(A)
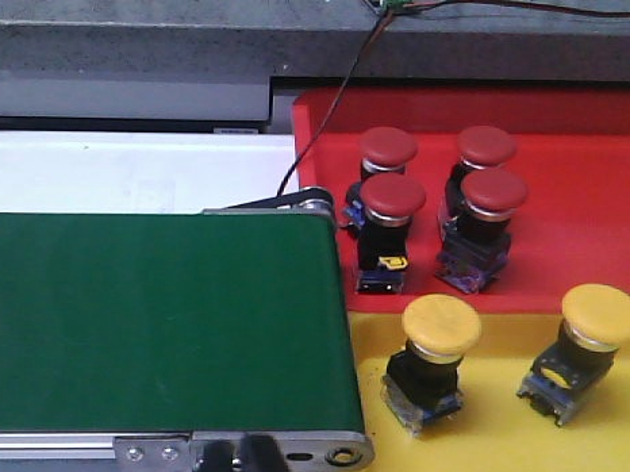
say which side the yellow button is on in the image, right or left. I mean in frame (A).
right
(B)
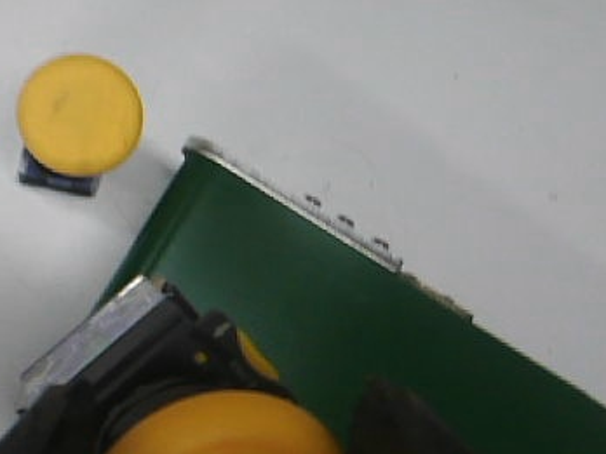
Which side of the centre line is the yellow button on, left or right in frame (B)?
left
